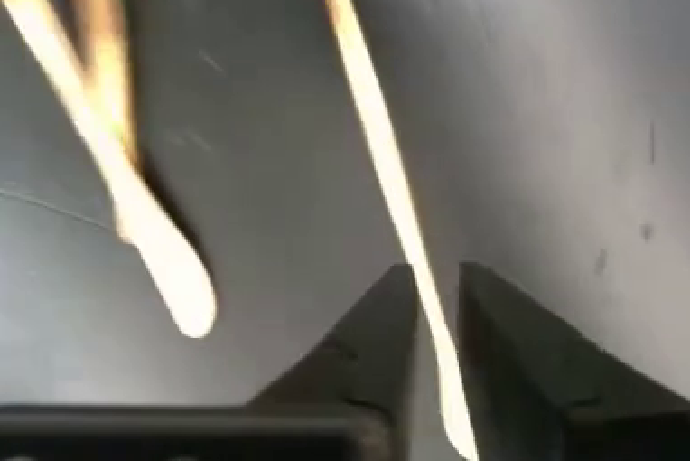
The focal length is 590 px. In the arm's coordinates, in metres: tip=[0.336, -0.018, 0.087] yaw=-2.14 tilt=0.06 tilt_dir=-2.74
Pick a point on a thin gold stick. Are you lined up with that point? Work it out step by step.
Thin gold stick: at (363, 116)
Spot straight below the gripper: (396, 140)
Gap right in the image ≈ -0.010 m
Gap up in the image ≈ 0.008 m
Image right, in the arm's axes = (cos(yaw), sin(yaw)) = (cos(-2.14), sin(-2.14)) = (-0.539, -0.842)
Image up, in the arm's axes = (-sin(yaw), cos(yaw)) = (0.842, -0.539)
Move = gap right * image right + gap up * image up = -0.010 * (-0.539, -0.842) + 0.008 * (0.842, -0.539) = (0.012, 0.004) m
Target = tip + move = (0.336, -0.018) + (0.012, 0.004) = (0.348, -0.014) m
Distance to move = sqrt(0.012^2 + 0.004^2) = 0.013 m
Lined up (within 0.02 m)? 0.013 < 0.02, so yes
